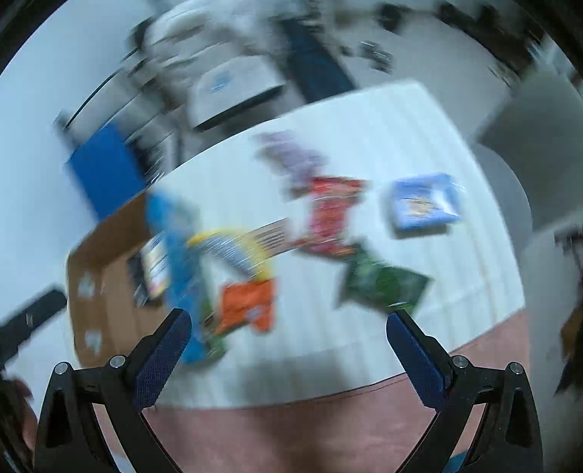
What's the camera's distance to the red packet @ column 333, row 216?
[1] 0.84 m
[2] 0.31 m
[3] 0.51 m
[2]
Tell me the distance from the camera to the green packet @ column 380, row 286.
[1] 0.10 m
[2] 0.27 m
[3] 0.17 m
[2]
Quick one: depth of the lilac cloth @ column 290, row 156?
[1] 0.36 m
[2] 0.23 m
[1]
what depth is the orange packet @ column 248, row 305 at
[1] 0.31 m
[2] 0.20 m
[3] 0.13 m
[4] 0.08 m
[1]
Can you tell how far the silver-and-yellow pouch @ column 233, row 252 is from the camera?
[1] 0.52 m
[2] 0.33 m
[2]
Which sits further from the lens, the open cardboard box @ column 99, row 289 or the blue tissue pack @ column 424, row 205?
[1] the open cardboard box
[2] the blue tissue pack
[1]
